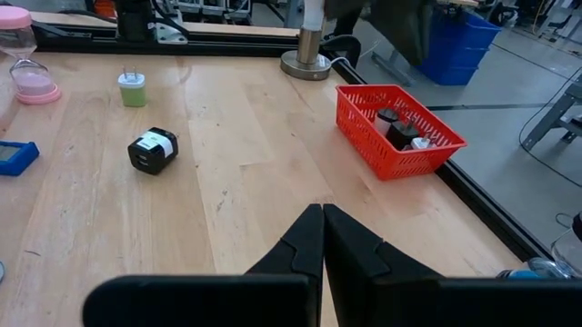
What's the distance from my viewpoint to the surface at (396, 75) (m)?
2.809 metres
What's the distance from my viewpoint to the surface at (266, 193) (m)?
0.315 metres
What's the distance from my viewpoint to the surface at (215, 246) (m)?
0.257 metres
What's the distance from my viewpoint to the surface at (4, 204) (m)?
0.252 metres
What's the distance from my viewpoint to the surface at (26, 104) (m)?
0.357 metres
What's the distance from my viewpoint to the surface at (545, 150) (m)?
2.240 metres
